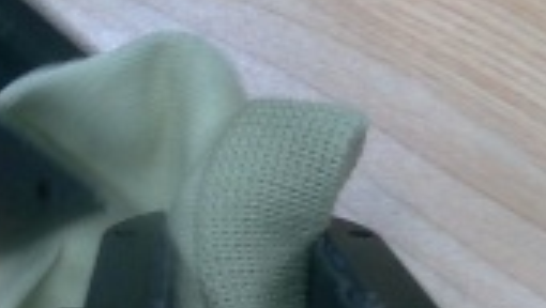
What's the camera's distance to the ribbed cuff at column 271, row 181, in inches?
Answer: Somewhere near 3 in.
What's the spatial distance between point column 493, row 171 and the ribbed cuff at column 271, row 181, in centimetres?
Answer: My estimate is 6 cm.
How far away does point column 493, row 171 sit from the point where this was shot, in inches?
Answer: I'd say 5 in.
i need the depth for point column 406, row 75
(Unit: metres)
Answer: It's 0.14 m away.
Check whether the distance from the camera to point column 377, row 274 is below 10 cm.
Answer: yes
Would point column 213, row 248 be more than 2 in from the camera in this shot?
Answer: yes
